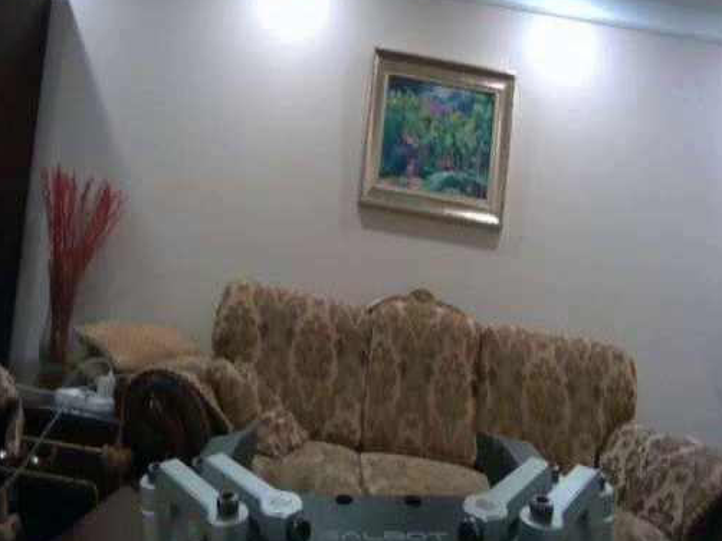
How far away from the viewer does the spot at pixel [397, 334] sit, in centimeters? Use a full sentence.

The spot at pixel [397, 334] appears at a camera distance of 228.1cm.

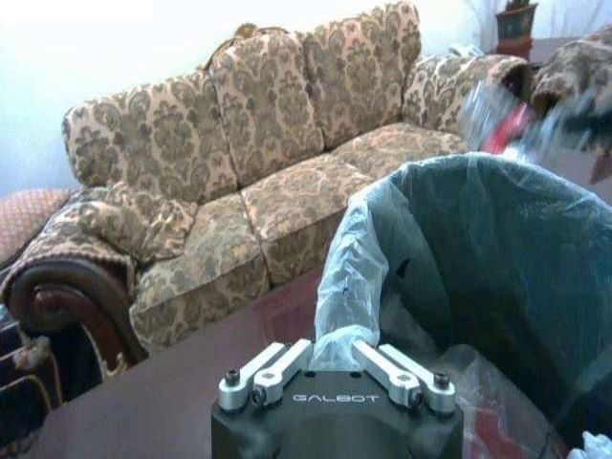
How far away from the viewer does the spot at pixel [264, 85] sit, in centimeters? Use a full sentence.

The spot at pixel [264, 85] appears at a camera distance of 173.0cm.

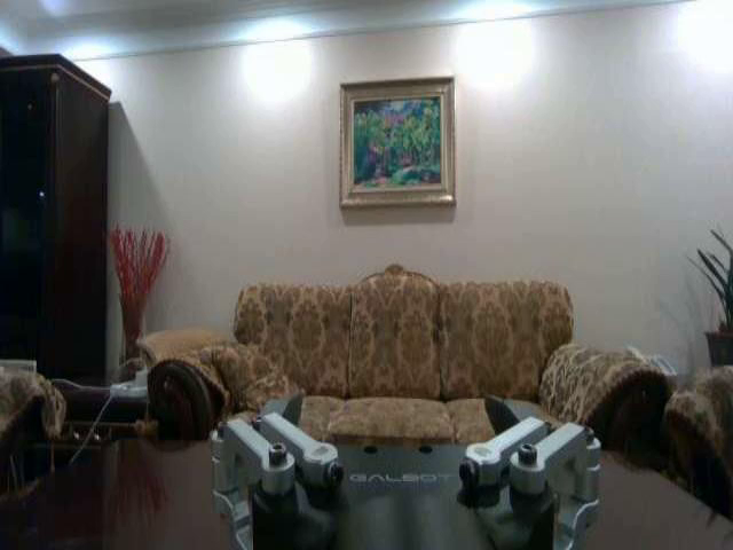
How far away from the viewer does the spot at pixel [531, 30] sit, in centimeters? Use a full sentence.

The spot at pixel [531, 30] appears at a camera distance of 254.2cm.

